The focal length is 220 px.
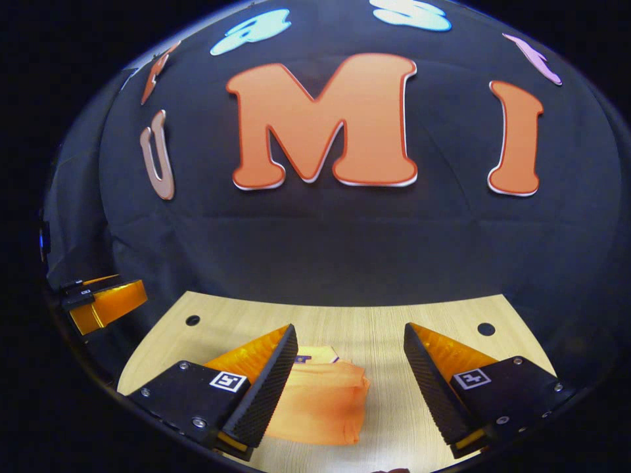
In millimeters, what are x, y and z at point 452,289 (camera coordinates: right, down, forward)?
(354, 158, 451)

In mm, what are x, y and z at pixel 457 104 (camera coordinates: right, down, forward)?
(237, -274, 239)

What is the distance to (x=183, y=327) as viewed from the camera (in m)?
0.490

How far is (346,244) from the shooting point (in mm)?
431

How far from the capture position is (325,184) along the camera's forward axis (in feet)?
1.217

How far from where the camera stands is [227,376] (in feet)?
0.230

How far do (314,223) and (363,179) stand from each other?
5.44 inches

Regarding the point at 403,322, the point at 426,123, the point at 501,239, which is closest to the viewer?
the point at 426,123

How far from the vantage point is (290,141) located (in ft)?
1.111

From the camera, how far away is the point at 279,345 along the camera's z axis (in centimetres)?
11.4

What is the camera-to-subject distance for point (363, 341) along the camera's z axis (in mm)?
420

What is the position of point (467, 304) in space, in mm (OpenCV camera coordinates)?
(421, 219, 450)

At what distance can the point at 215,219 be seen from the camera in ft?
1.534

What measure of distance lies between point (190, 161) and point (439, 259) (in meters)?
0.626

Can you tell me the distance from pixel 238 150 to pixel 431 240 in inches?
17.40

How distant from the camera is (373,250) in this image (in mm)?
426

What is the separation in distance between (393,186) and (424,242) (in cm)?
14.9

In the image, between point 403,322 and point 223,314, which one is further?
point 223,314

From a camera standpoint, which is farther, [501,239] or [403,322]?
[403,322]

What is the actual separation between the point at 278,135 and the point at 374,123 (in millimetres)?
170

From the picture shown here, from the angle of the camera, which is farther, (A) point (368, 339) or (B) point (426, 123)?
(A) point (368, 339)

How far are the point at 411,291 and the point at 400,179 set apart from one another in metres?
0.320

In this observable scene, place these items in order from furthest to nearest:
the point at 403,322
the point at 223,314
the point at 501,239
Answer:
the point at 223,314, the point at 403,322, the point at 501,239
